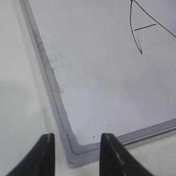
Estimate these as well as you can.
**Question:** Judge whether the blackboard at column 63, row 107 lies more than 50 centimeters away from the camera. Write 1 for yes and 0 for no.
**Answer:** 0

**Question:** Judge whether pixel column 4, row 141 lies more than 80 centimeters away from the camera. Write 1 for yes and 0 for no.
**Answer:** 0

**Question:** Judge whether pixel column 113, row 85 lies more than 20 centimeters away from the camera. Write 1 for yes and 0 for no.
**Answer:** 1

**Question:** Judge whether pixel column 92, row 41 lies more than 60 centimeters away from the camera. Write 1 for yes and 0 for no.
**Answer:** 0

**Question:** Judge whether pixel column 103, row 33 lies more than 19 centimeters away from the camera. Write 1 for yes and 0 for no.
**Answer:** 1

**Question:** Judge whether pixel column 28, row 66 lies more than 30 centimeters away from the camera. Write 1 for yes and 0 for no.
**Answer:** 1

